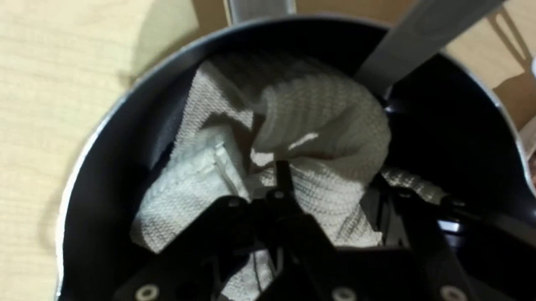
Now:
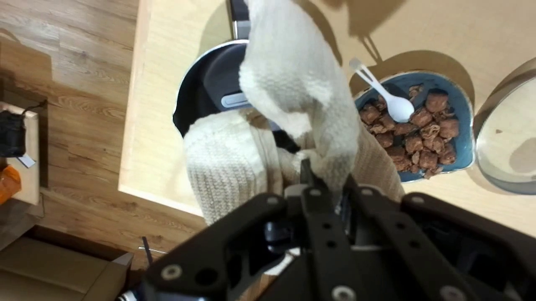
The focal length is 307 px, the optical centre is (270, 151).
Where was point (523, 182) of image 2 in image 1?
out of view
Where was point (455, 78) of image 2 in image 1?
out of view
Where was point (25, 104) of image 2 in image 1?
out of view
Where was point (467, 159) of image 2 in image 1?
out of view
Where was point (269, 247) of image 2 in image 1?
on the gripper
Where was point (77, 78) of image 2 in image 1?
out of view
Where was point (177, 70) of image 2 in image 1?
[80, 148]
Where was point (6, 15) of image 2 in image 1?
out of view
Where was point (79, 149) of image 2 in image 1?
out of view
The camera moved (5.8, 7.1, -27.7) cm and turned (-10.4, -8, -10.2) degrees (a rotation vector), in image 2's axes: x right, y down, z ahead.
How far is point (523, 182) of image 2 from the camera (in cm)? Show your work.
In image 1: out of view, so can't triangulate
Depth by eye ≈ 51.0 cm
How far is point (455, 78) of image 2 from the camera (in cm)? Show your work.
In image 1: out of view, so can't triangulate
Depth by eye ≈ 45.4 cm
